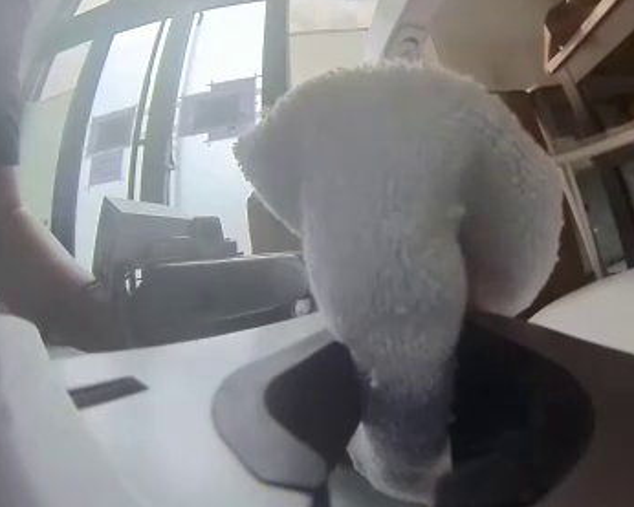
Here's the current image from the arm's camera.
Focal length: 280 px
(1) Give me the depth of pixel [180, 149].
Solution: about 1.68 m
(2) Pixel [272, 10] — depth?
Solution: about 1.68 m
(3) What depth would a depth sensor at the camera report for pixel [365, 11]?
Solution: about 1.62 m
(4) Next: pixel [528, 64] or pixel [578, 2], which is closer to the camera?
Solution: pixel [578, 2]
(5) From this vantage point, how far off is pixel [358, 6]?
Solution: about 1.63 m
